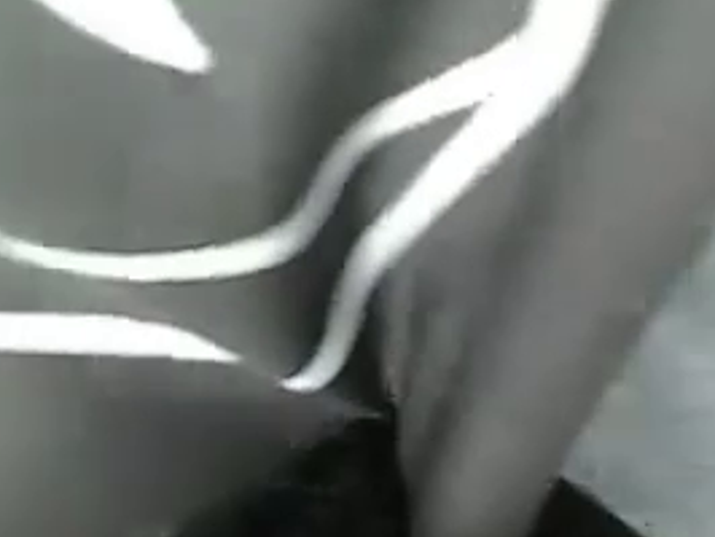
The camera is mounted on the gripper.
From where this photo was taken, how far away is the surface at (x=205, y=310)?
12.1 cm
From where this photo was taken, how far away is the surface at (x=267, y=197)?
11.4 cm
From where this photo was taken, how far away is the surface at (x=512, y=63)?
10.4 cm
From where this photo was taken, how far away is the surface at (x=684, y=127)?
10.2 cm
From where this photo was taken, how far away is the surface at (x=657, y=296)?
11.0 cm
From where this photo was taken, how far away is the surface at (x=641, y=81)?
10.1 cm
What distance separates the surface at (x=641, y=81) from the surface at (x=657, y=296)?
2.1 cm
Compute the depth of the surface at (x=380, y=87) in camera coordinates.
10.7 cm
